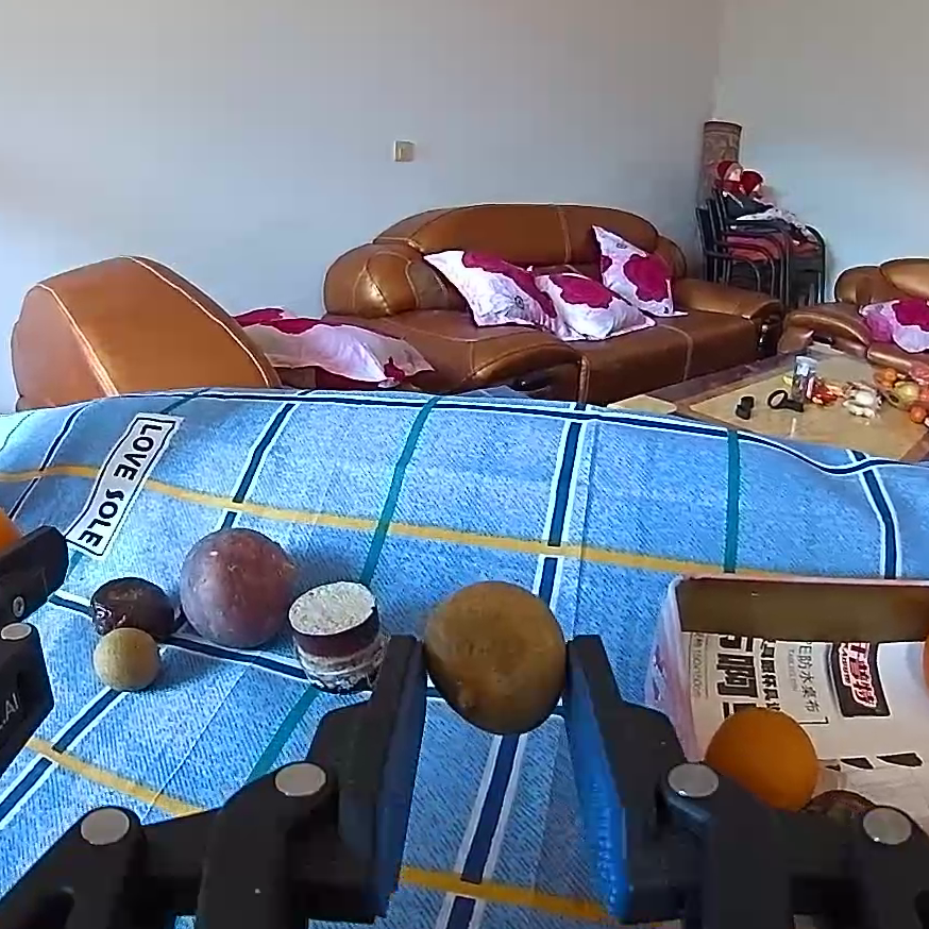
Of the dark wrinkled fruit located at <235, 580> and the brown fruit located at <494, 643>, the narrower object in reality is the brown fruit.
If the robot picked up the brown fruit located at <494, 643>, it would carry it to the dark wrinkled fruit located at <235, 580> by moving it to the left in the frame.
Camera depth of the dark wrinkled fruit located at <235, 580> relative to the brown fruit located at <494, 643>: farther.
